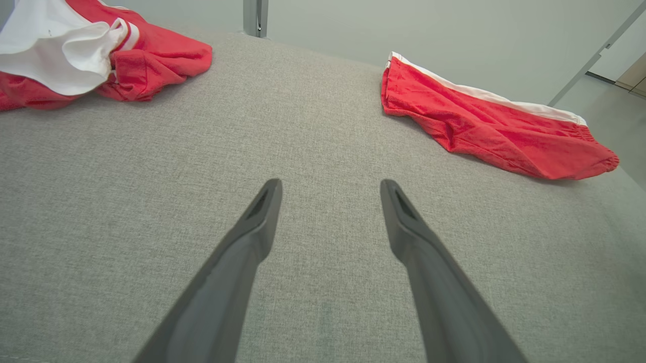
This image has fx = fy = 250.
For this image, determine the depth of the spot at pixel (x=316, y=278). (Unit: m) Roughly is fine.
0.18 m, roughly.
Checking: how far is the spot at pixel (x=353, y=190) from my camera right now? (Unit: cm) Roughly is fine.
It's roughly 23 cm from the lens.
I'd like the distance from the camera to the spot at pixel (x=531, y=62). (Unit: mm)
I'd say 667 mm.
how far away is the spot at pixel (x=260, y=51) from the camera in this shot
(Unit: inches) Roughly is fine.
Around 14 in.
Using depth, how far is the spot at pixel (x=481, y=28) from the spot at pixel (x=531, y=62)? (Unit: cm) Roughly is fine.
My estimate is 19 cm.
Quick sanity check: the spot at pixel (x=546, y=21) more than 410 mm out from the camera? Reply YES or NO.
YES
